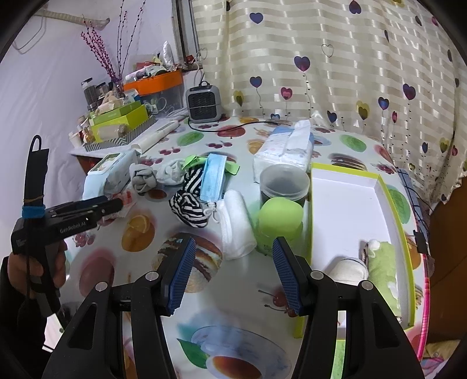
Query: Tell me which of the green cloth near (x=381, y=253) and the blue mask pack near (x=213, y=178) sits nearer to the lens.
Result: the green cloth
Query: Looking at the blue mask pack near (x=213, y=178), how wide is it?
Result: around 3.7 cm
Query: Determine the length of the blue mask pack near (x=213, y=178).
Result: around 8.4 cm
